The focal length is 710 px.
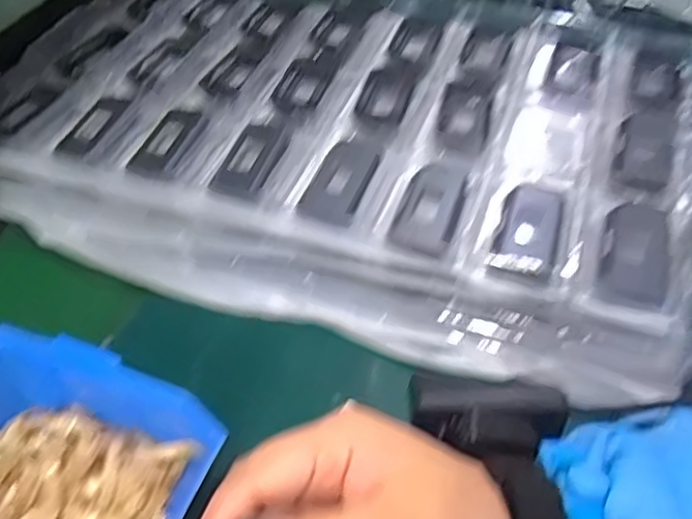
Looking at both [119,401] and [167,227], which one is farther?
[167,227]

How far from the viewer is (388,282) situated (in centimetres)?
42.5

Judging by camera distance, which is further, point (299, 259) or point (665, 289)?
point (299, 259)

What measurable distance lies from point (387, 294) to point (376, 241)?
0.120ft

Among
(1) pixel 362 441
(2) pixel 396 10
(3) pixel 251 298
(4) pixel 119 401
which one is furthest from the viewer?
(2) pixel 396 10

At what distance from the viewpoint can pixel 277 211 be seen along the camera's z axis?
42.5cm

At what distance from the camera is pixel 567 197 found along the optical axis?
1.480ft

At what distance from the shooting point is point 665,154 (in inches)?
18.49

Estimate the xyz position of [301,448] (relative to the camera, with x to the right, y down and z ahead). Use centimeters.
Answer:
(-1.7, 7.1, 27.3)

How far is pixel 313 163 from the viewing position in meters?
0.480

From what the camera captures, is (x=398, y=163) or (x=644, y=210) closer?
(x=644, y=210)

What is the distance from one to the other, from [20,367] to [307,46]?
0.325 m

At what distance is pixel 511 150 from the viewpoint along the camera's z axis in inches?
19.78

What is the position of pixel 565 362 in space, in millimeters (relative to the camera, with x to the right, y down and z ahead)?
(124, 58, 405)

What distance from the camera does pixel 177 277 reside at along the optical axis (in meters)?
0.473

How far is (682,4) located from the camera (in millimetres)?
682

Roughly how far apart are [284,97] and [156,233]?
135 millimetres

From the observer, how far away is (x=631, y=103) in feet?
1.677

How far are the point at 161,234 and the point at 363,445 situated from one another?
0.793 ft

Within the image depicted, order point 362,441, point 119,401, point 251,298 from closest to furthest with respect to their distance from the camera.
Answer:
point 362,441 → point 119,401 → point 251,298

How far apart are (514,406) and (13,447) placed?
0.250 m

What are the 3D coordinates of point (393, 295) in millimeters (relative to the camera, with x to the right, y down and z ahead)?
(28, 21, 428)

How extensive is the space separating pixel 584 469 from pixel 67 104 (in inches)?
16.58
